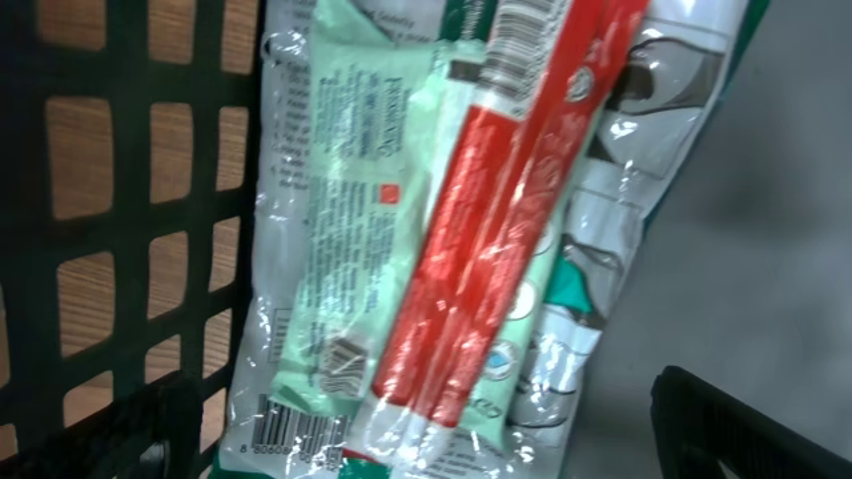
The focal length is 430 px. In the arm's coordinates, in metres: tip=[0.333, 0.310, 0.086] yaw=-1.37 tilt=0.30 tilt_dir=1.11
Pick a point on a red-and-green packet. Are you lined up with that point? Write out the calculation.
Red-and-green packet: pixel (466, 268)
Spot straight below the gripper: (446, 337)
Error right in the picture ≈ 0.004 m
Error up in the picture ≈ 0.021 m
Picture right, in the arm's axes = (cos(yaw), sin(yaw)) = (cos(-1.37), sin(-1.37)) = (0.199, -0.980)
Picture up, in the arm's axes = (-sin(yaw), cos(yaw)) = (0.980, 0.199)
Move = error right × picture right + error up × picture up = 0.004 × (0.199, -0.980) + 0.021 × (0.980, 0.199) = (0.021, 0.000) m
New position = tip + move = (0.333, 0.310) + (0.021, 0.000) = (0.354, 0.310) m
Distance to move = √(0.021² + 0.000²) = 0.021 m
Lined up (within 0.02 m)? 0.021 ≥ 0.02, so no
